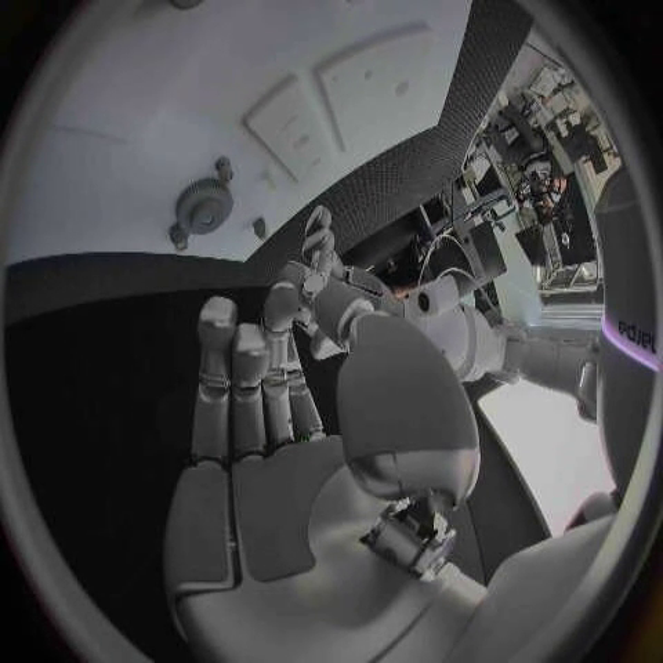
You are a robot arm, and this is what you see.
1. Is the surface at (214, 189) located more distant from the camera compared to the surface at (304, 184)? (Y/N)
N.
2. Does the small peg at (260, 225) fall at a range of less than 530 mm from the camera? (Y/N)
Y.
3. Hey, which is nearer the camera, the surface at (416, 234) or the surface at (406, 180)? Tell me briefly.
The surface at (406, 180) is the nearer one.
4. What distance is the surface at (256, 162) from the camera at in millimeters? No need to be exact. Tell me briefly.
About 151 mm from the camera.
